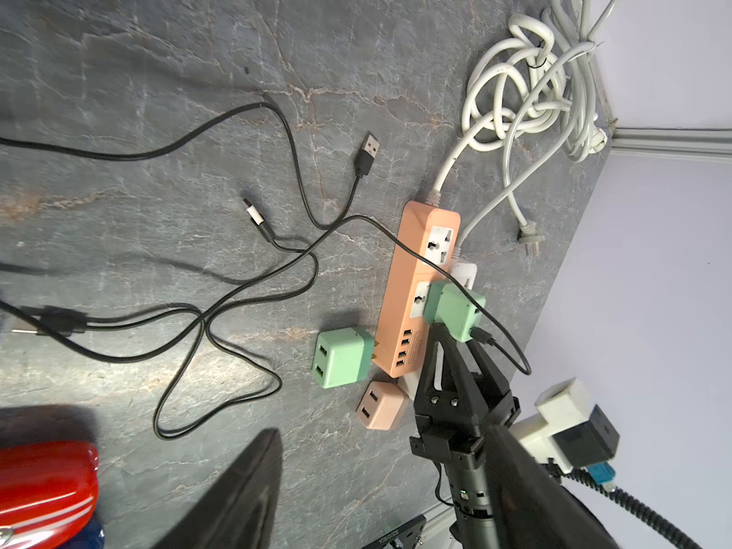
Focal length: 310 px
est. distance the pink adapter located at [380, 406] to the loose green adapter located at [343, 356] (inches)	3.6
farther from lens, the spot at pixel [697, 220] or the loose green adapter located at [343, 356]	spot at pixel [697, 220]
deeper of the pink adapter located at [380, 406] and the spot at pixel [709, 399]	spot at pixel [709, 399]
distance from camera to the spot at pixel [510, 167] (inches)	14.6
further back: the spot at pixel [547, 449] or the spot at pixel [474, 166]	spot at pixel [474, 166]
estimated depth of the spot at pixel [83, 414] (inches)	7.2
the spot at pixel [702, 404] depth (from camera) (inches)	18.7
